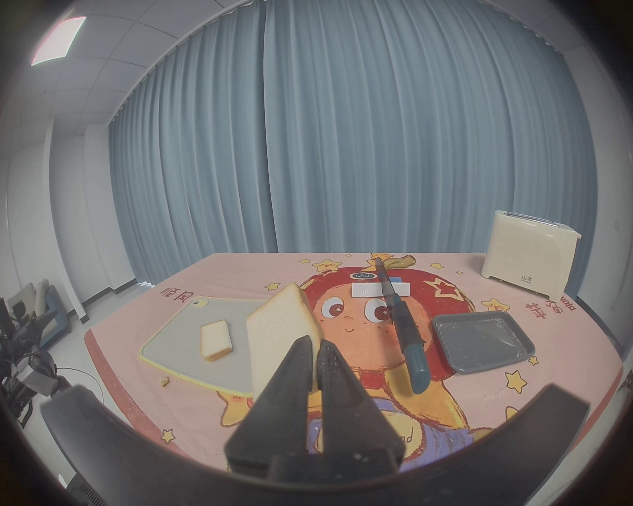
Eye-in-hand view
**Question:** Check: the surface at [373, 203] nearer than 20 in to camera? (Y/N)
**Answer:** N

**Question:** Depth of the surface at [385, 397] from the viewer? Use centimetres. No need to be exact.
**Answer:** The surface at [385, 397] sits about 15 cm away.

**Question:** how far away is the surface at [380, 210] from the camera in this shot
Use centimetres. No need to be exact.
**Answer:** About 94 cm.

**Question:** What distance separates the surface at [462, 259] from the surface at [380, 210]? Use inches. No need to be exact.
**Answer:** I'd say 23 in.

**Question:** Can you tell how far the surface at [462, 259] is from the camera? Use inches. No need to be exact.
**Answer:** I'd say 17 in.

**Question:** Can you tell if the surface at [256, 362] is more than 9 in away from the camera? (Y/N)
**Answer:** N

